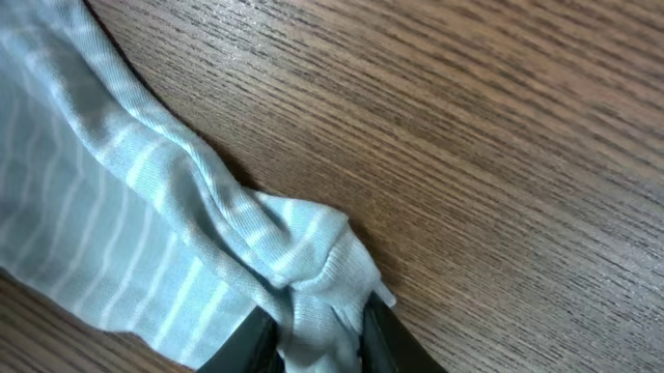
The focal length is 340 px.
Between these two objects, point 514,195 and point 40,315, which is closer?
point 514,195

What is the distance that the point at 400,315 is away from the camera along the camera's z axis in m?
0.096

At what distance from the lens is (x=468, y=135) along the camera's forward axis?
8.4cm

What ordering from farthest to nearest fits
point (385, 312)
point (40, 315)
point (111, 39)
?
1. point (40, 315)
2. point (111, 39)
3. point (385, 312)

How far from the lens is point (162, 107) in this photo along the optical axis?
0.099 metres

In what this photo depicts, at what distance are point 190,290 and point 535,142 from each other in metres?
0.105

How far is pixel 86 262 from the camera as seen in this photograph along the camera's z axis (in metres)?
0.112

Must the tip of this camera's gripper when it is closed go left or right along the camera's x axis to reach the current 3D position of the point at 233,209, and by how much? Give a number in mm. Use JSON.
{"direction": "left", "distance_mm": 26}

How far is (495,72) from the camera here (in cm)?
8.1

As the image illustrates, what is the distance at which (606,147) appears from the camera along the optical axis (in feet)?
0.258

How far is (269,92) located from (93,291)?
0.091 metres

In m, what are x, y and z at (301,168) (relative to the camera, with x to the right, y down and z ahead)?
(-0.008, -0.005, 0.094)

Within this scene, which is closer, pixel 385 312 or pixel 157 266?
pixel 385 312

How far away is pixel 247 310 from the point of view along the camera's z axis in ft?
0.325

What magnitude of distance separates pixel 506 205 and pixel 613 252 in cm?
2.8

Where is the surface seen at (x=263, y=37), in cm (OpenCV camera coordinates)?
(-1.8, -4.0, 9.1)

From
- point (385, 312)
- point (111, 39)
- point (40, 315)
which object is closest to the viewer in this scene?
point (385, 312)

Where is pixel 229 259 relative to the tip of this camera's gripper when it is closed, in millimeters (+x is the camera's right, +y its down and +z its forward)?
(-28, -14, 1)

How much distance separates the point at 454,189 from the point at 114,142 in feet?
0.310

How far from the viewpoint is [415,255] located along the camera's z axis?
0.092 metres

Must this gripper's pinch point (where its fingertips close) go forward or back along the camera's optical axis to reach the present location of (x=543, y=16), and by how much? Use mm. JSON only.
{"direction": "back", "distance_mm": 18}

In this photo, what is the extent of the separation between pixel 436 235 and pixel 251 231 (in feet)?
0.163

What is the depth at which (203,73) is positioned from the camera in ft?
0.314

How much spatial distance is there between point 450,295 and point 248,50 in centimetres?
8.7

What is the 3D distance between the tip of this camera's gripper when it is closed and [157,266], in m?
0.055

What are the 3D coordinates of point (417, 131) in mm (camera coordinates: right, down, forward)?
(23, -14, 87)
